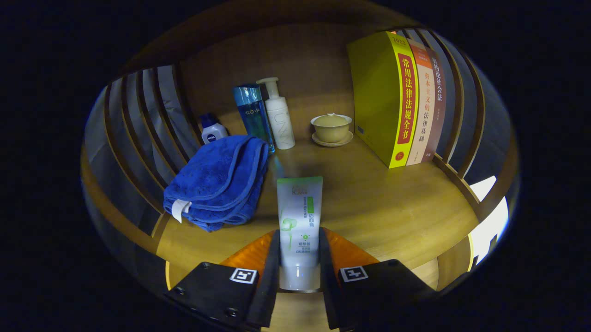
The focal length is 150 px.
(1) Need to know how much deeper the white pump bottle at <279, 115> is than the wooden countertop at <370, 203>.
A) 6.8 inches
B) 2.1 inches
C) 3.8 inches
Solution: C
(2) Need to know how much deeper the saucer at <332, 145> is than the folded blue towel at <216, 182>.
A) 20.0 inches
B) 4.5 inches
C) 2.1 inches
D) 9.5 inches
Solution: B
(3) Need to know how much deeper the blue bottle at <253, 115> is than point <393, 133>.
A) 2.6 inches
B) 13.7 inches
C) 4.5 inches
D) 7.8 inches
Solution: A
(4) Need to know how much deeper the small dark-capped white bottle at <212, 131> is than point <361, 228>.
A) 3.7 inches
B) 11.8 inches
C) 8.0 inches
D) 5.4 inches
Solution: D
(5) Need to know how much deeper point <350, 78> is than point <257, 234>.
A) 2.4 inches
B) 1.6 inches
C) 3.5 inches
D) 1.1 inches
Solution: C
(6) Need to know how much deeper point <247, 173> is than point <261, 264>.
A) 12.7 inches
B) 4.5 inches
C) 21.4 inches
D) 7.6 inches
Solution: B
(7) How much distance separates the camera from point <420, 158>?
A) 8.2 inches
B) 1.9 inches
C) 17.2 inches
D) 4.0 inches
Solution: A
